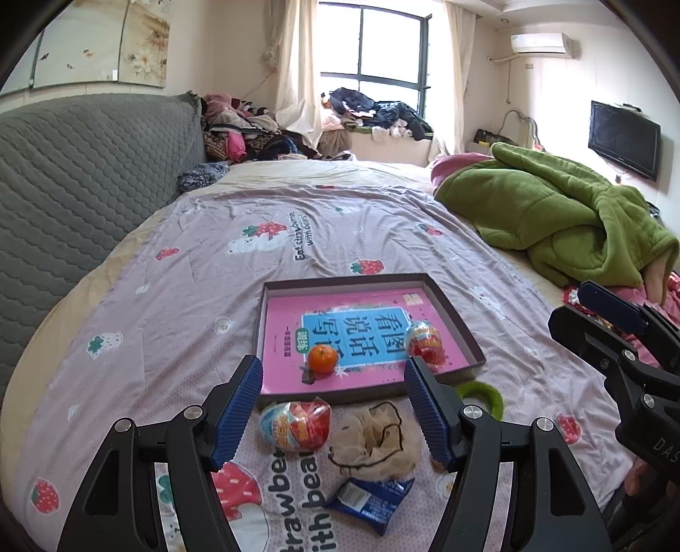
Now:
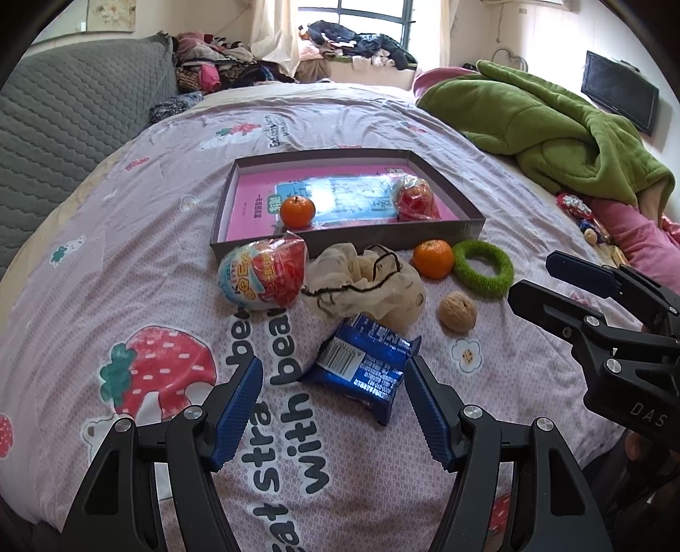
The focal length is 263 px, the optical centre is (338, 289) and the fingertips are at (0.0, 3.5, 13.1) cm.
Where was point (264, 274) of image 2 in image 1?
[299, 436]
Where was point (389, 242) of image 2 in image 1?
[399, 391]
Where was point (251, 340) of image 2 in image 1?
[287, 474]
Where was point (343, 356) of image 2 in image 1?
[355, 495]
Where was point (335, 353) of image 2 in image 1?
[350, 493]
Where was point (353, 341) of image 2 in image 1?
[363, 485]
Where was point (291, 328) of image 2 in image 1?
[318, 467]
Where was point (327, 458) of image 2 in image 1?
out of view
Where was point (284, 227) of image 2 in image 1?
[311, 371]
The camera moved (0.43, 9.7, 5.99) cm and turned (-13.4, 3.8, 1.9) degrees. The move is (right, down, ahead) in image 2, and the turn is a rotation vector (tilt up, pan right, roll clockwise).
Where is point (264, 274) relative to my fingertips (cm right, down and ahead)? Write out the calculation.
Same point in image 1: (299, 436)
Lens distortion: too large to triangulate
Estimated depth ≈ 18.3 cm
Right of the camera ≈ -5.3 cm
Down from the camera ≈ -1.1 cm
From the fingertips = (right, down, depth) - fingertips = (-5.3, -1.1, 18.3) - (0.0, 3.5, 13.1) = (-5.3, -4.6, 5.2) cm
Between the fingers? no
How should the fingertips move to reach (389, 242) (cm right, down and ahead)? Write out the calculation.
Same point in image 1: (399, 391)
Lens distortion: too large to triangulate
Estimated depth ≈ 25.9 cm
Right of the camera = (x - centre x) * depth / focal length = (389 - 338) * 25.9 / 263 = 5.0 cm
Down from the camera = (y - centre y) * depth / focal length = (242 - 289) * 25.9 / 263 = -4.6 cm
From the fingertips = (right, down, depth) - fingertips = (5.0, -4.6, 25.9) - (0.0, 3.5, 13.1) = (5.0, -8.1, 12.8) cm
Between the fingers? no
